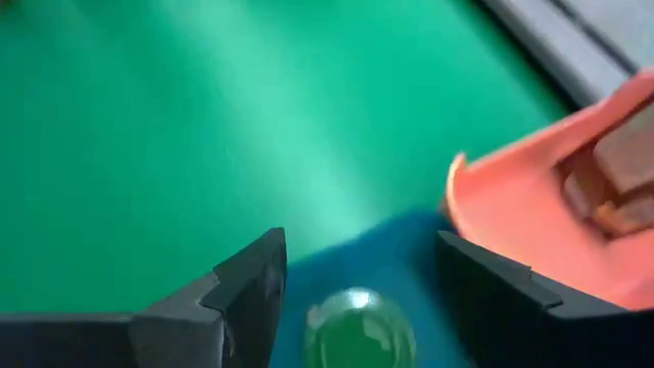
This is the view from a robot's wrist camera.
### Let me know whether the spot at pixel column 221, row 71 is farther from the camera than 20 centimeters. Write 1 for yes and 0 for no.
1

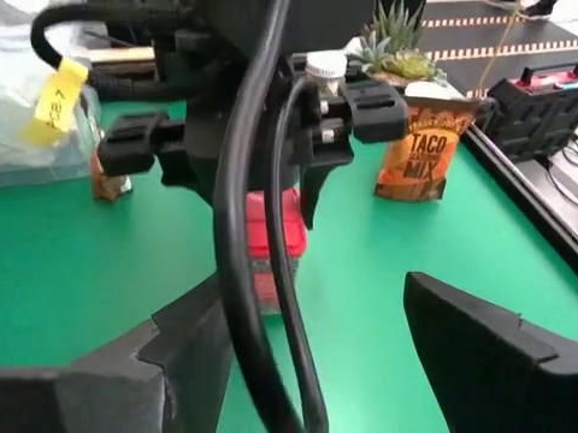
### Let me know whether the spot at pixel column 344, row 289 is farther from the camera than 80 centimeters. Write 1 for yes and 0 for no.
0

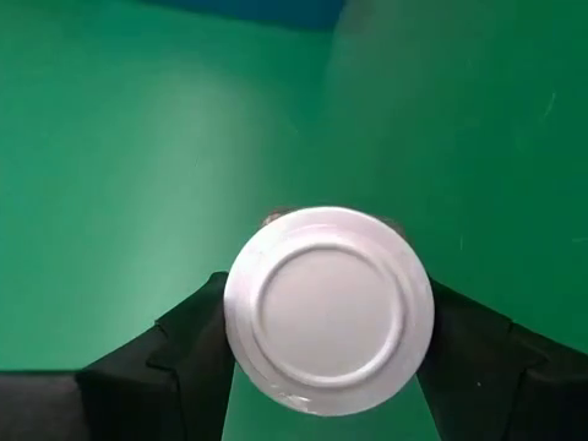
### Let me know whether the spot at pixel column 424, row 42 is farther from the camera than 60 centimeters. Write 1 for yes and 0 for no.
0

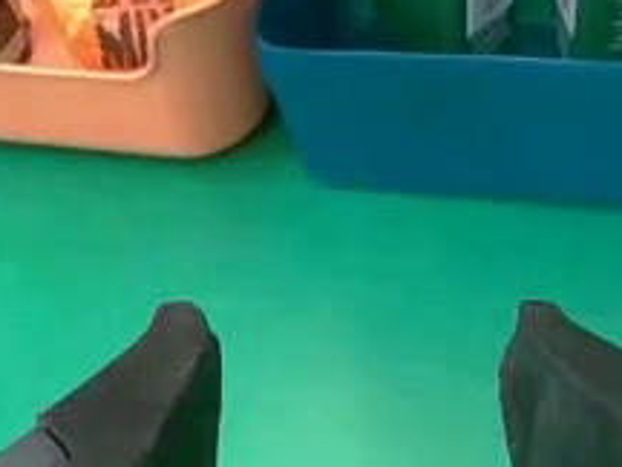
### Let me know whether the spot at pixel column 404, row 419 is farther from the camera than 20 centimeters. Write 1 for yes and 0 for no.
1

